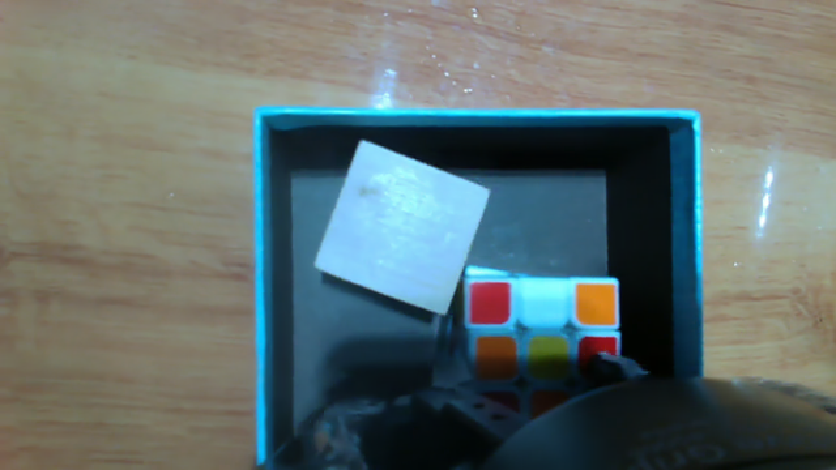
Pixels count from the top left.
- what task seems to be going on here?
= it looks like the gripper is placing cubes into a box or picking them out of it.
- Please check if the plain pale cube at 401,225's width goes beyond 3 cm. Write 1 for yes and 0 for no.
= 1
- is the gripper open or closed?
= it's hard to tell, since only part of the dark gripper shows at the bottom edge.
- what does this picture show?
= a top-down view of an open box with a teal rim on a wooden surface, holding a plain pale block and a colourful puzzle cube, with a dark gripper partly in view at the bottom.
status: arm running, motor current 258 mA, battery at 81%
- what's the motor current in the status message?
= the motor current is 258 mA.
